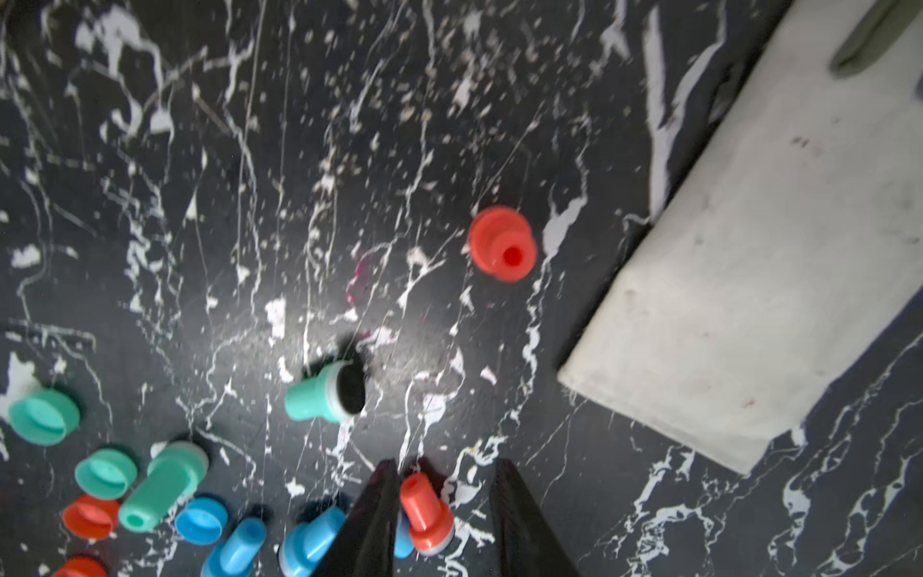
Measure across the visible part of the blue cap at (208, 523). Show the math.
Real size ≈ 2.6 cm
Edge pixels: (182, 510), (223, 531)
Size in pixels = √((223 - 182)² + (531 - 510)²) = 46 px
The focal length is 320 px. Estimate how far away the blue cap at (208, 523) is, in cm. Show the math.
Distance from the camera = focal length · real size / size in pixels = 320 · 2.6 / 46 = 18.1 cm
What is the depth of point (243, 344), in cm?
16.3
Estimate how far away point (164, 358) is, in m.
0.164
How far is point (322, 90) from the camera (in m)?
0.130
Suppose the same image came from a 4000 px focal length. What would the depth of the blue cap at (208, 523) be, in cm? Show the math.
Distance from the camera = focal length · real size / size in pixels = 4000 · 2.6 / 46 = 226.1 cm
